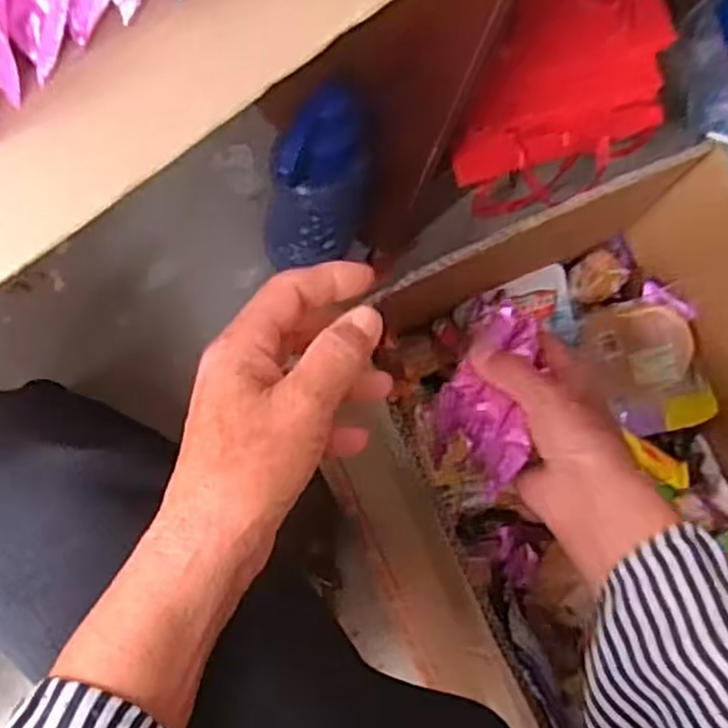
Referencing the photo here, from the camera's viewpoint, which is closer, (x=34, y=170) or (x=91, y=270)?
(x=34, y=170)

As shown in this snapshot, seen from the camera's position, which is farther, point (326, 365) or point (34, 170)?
point (34, 170)

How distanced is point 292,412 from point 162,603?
0.272 feet

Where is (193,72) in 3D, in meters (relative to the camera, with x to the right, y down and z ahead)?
(-0.078, -0.120, 0.346)

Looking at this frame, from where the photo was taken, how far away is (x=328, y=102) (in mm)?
661

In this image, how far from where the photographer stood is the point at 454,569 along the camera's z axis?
476 millimetres

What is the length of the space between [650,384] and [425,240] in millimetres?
295

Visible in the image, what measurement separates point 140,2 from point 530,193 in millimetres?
551

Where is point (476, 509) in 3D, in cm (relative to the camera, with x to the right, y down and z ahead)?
(8.4, 12.0, 60.9)

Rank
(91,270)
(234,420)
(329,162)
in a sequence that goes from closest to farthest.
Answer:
(234,420)
(329,162)
(91,270)

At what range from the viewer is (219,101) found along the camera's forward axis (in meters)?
0.347

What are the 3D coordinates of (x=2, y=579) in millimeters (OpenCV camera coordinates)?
(-145, 84, 267)

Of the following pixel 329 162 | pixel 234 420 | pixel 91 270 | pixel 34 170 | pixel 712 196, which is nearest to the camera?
pixel 234 420

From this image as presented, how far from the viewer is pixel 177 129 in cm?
34.4

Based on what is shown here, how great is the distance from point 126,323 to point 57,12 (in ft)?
1.723

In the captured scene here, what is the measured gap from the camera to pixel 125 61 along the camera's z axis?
1.122 ft

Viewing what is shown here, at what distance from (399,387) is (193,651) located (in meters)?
0.361

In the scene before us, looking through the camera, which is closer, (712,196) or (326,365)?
(326,365)

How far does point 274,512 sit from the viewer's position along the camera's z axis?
0.853ft

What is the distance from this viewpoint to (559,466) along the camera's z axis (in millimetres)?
445

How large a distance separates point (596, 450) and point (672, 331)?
0.839ft

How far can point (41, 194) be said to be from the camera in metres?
0.326

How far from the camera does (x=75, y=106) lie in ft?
1.097
